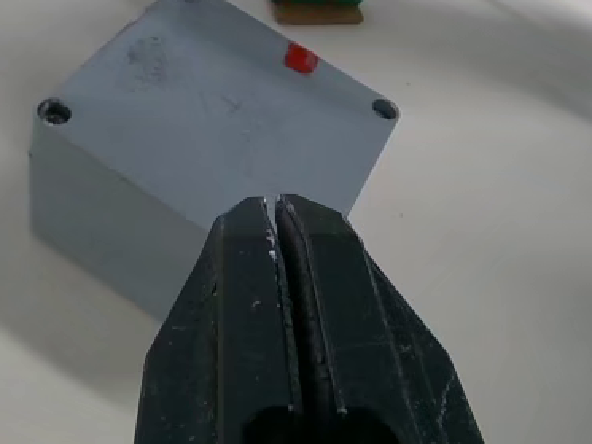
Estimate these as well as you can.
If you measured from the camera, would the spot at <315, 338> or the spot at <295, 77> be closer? I'd say the spot at <315, 338>.
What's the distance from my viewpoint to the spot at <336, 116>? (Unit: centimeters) I'd estimate 16 centimetres.
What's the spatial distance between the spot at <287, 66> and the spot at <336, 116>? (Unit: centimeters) Roughly 2 centimetres.
